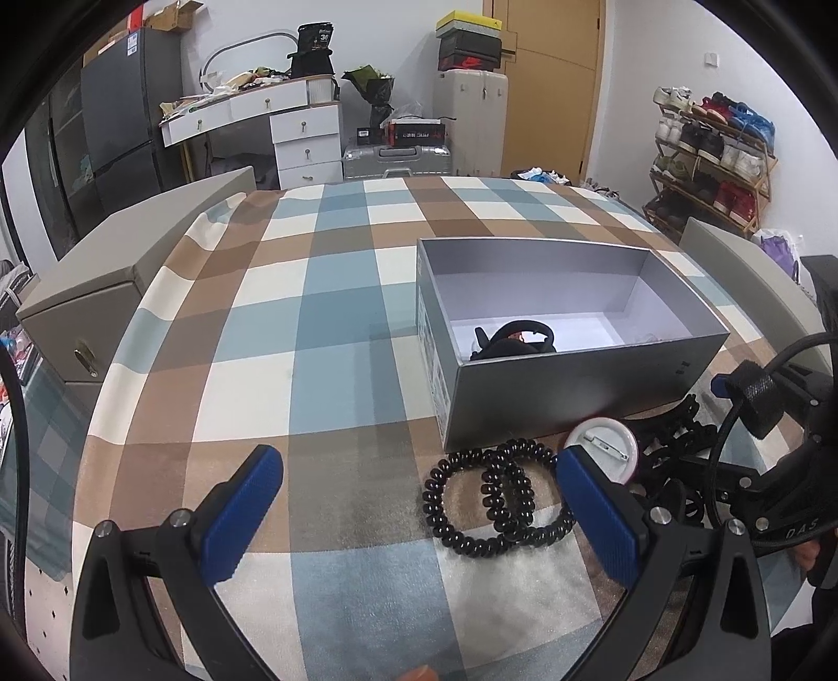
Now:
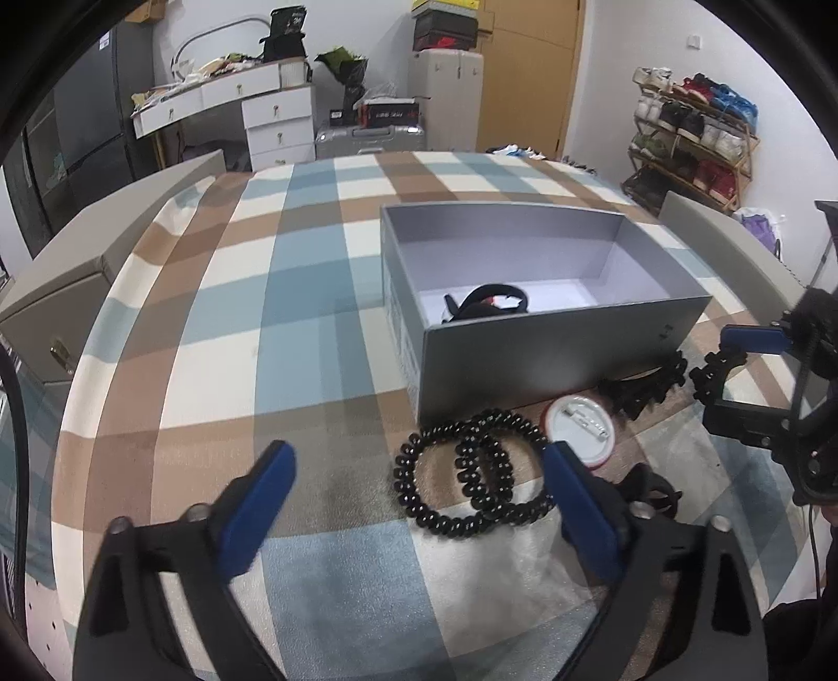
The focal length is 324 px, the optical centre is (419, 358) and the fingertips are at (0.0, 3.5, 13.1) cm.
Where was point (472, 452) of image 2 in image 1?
[497, 479]
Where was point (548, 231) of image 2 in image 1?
[576, 266]
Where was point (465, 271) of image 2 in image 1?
[496, 302]
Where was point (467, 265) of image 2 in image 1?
[498, 297]
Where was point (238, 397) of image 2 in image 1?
[272, 417]
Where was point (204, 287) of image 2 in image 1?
[236, 306]
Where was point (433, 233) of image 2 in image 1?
[467, 266]
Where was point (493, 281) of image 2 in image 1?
[522, 317]
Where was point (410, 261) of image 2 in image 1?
[444, 293]
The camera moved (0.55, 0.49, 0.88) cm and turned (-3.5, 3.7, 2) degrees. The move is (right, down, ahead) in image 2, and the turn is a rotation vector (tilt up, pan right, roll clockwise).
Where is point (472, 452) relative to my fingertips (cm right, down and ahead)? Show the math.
In image 1: (497, 479)
Lens distortion: small
Without the rotation = (497, 479) rotated by (3.5, -3.7, -2) degrees = (478, 453)
Shift in x = 478 - 472 = 6 px, too small to triangulate
Depth ~ 13.4 cm
Right of the camera ~ 2.3 cm
Down from the camera ~ 4.0 cm
Offset = (right, down, depth) - fingertips = (2.3, 4.0, 13.4) - (0.0, 3.5, 13.1) = (2.3, 0.5, 0.3) cm
Would the fingertips close on that exact spot? maybe
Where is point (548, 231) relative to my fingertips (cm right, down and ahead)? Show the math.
In image 1: (576, 266)
Lens distortion: too large to triangulate
Depth ~ 18.9 cm
Right of the camera ~ 8.5 cm
Down from the camera ~ -8.3 cm
Offset = (right, down, depth) - fingertips = (8.5, -8.3, 18.9) - (0.0, 3.5, 13.1) = (8.5, -11.8, 5.8) cm
Would the fingertips close on that exact spot? no
